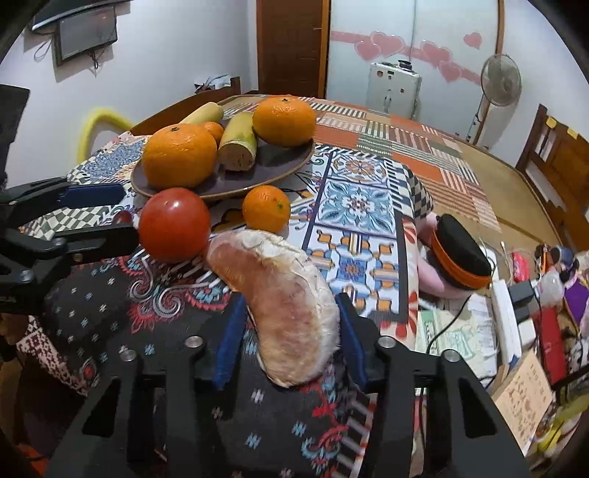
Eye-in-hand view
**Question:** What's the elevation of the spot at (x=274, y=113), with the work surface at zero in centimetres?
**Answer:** about 5.8 centimetres

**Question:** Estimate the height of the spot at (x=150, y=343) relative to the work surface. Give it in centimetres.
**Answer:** about 0.0 centimetres

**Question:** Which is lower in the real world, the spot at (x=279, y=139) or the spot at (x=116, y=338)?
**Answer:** the spot at (x=116, y=338)

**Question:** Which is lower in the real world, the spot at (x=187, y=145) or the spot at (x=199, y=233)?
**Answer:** the spot at (x=199, y=233)

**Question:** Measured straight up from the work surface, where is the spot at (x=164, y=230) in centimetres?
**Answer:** about 3.7 centimetres

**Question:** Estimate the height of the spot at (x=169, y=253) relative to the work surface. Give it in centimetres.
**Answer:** about 2.4 centimetres

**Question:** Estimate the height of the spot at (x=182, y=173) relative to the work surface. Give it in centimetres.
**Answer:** about 3.7 centimetres

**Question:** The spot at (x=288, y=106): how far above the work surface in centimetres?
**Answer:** about 6.3 centimetres

